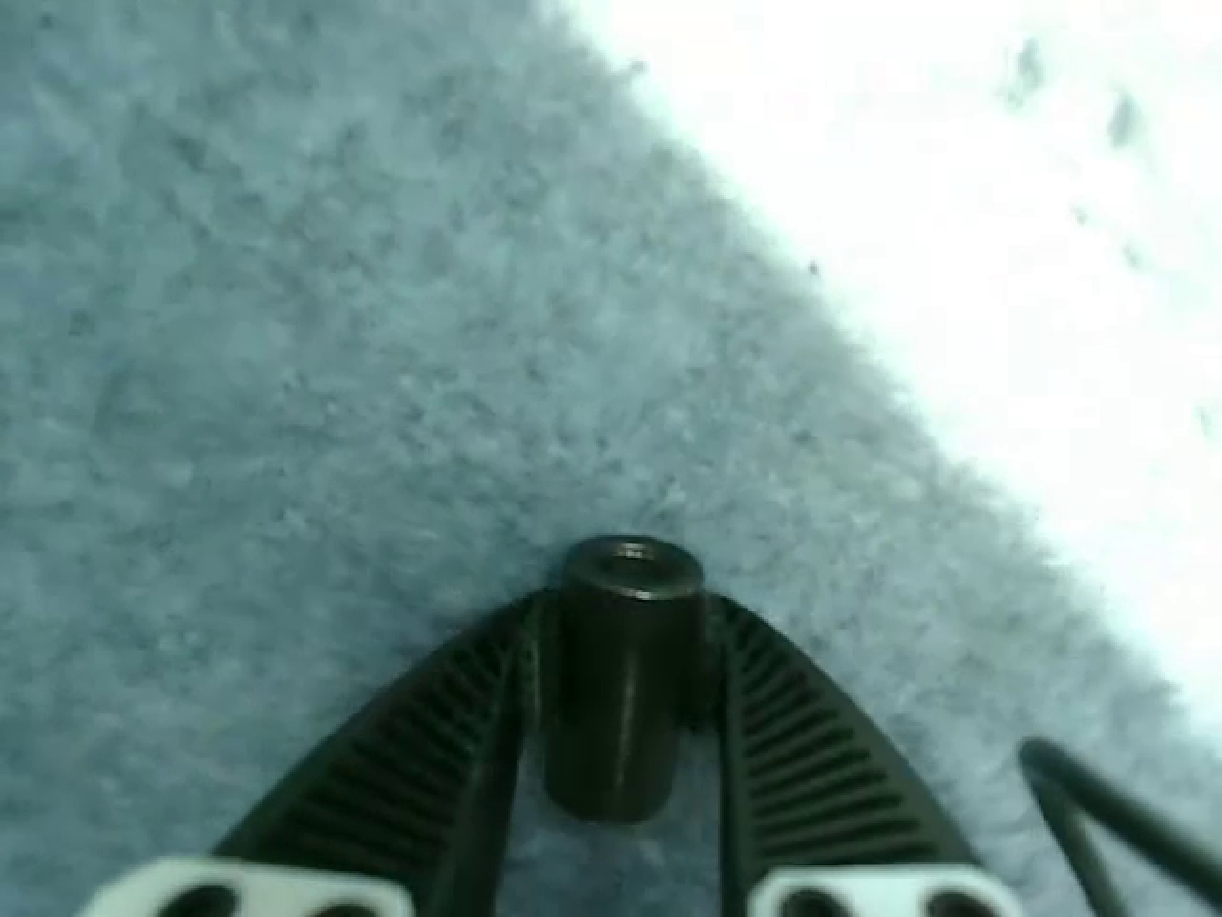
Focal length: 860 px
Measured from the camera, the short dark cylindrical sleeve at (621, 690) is 10 centimeters away.
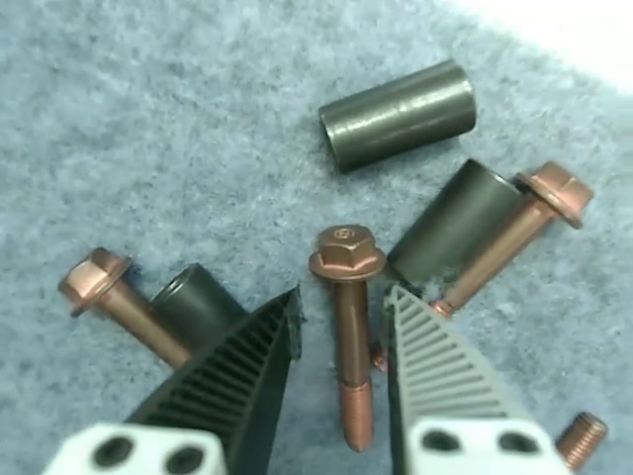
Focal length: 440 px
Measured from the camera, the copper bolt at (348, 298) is 12 centimeters away.
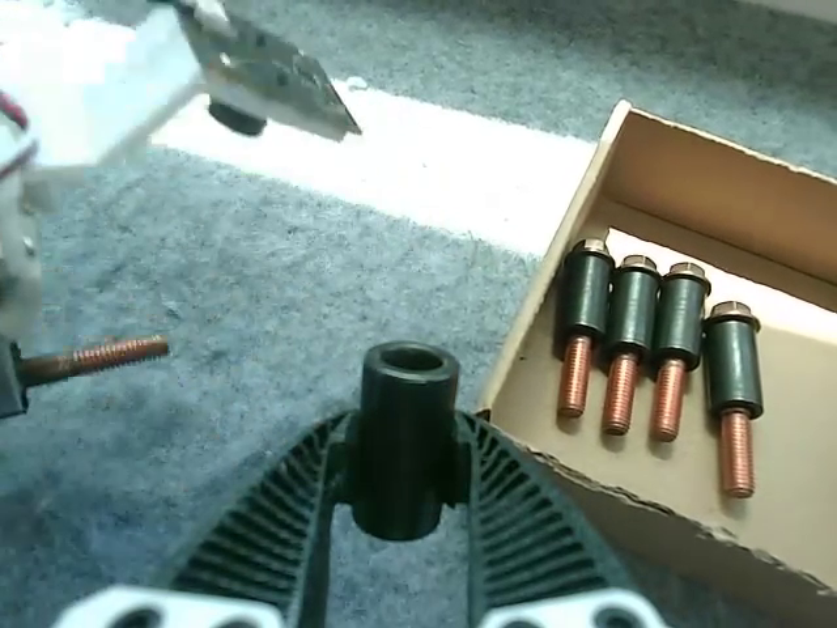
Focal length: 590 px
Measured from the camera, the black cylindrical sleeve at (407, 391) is 11 centimeters away.
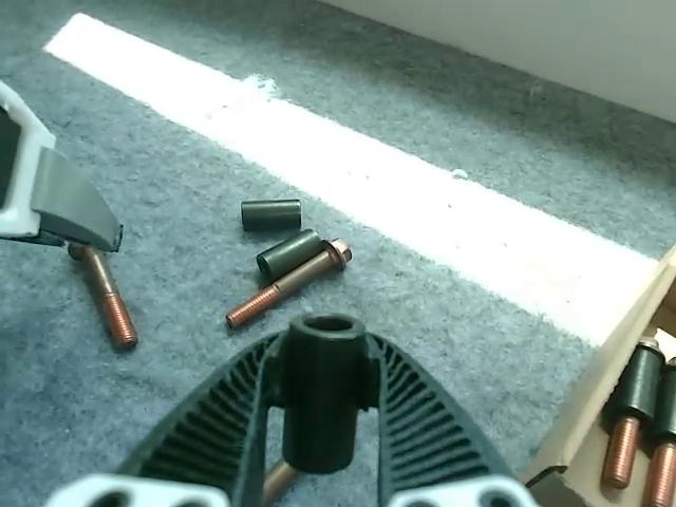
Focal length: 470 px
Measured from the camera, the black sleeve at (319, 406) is 12 centimeters away.
